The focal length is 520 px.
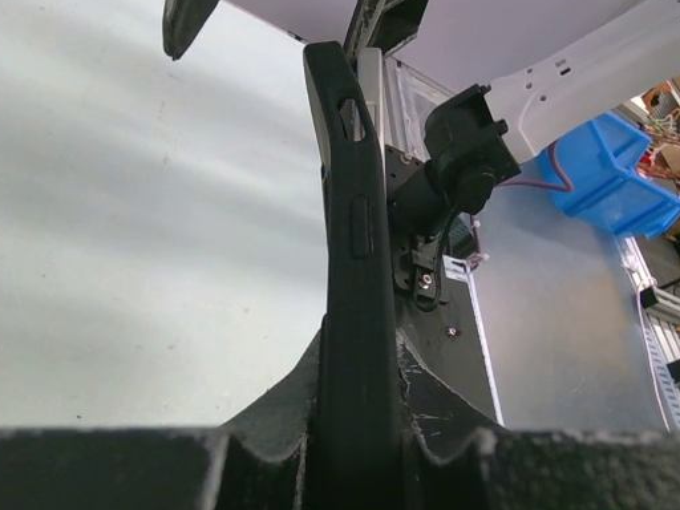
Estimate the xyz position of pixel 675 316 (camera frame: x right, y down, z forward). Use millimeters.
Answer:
(533, 98, 787)

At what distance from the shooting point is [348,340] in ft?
0.27

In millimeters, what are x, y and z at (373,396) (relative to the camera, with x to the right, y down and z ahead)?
(5, 21, 75)

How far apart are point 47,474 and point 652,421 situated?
730 mm

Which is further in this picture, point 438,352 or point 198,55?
point 198,55

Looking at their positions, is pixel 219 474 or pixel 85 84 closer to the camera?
pixel 219 474

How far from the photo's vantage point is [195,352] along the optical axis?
0.35 m

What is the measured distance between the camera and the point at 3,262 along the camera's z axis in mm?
315

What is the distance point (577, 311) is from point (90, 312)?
567 mm

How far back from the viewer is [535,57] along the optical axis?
2.517 feet

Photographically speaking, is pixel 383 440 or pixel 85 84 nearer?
pixel 383 440

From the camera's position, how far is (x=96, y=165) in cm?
38.7

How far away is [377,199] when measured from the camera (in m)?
0.10

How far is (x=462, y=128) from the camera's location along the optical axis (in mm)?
442

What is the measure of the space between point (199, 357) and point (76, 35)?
299mm

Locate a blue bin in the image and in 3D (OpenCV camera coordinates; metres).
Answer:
(603, 175), at (0.378, -0.114, 0.725)

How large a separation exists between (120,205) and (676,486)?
0.40 m

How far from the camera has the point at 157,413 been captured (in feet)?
1.03
